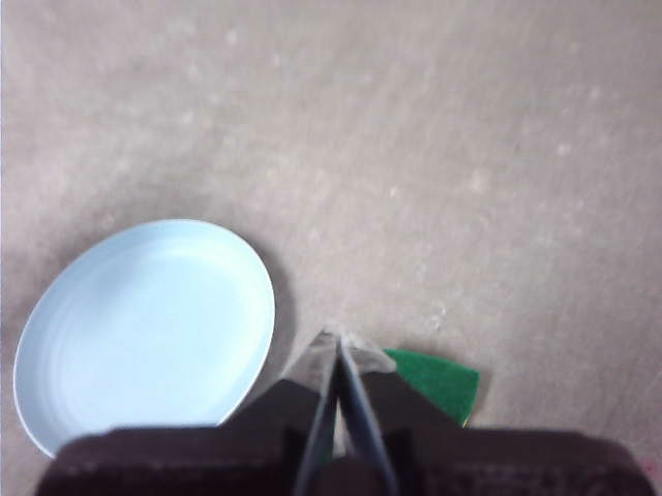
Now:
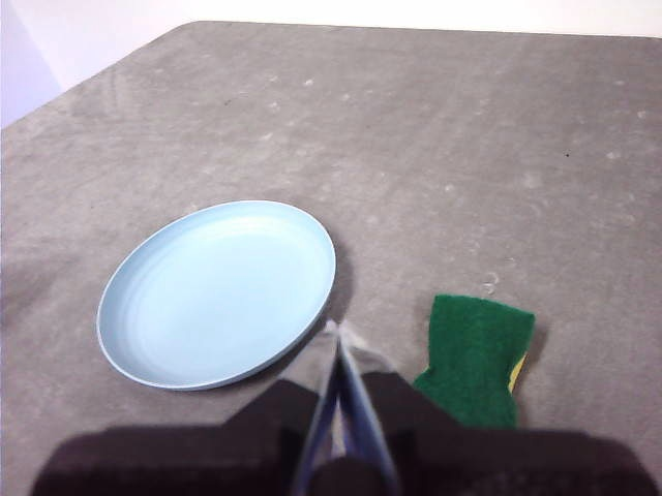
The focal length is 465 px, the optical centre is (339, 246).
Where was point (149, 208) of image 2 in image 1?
[59, 221]
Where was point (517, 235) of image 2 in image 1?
[464, 254]
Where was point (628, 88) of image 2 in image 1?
[583, 55]
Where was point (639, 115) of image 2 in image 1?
[593, 93]
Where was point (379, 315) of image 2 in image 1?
hidden
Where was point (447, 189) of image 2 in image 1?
[392, 194]
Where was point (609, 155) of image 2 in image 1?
[560, 148]
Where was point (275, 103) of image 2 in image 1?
[195, 68]
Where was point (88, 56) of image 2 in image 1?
out of view
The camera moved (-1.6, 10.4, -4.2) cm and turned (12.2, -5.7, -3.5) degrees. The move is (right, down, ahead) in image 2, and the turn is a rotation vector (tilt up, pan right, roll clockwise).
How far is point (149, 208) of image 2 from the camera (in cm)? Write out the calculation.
Same point in image 1: (59, 221)
Lens distortion: small
Corrected for the turn = (59, 221) rotated by (-12.2, 5.7, 3.5) degrees = (116, 304)
Shift in y = 304 - 208 = 96 px
Pixels from centre = 304 - 246 = 58 px
Depth = (focal length * move down - pixels from centre * move ahead) / shift = (465 * 10.4 - 58 * (-4.2)) / 96 = (4836 - (-243.6)) / 96 = 5079.6 / 96 = 52.9 cm
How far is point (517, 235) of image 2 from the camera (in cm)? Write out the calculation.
Same point in image 1: (464, 254)
Lens distortion: small
Corrected for the turn = (464, 254) rotated by (-12.2, 5.7, 3.5) degrees = (516, 367)
Shift in y = 367 - 235 = 132 px
Pixels from centre = 367 - 246 = 121 px
Depth = (focal length * move down - pixels from centre * move ahead) / shift = (465 * 10.4 - 121 * (-4.2)) / 132 = (4836 - (-508.2)) / 132 = 5344.2 / 132 = 40.5 cm
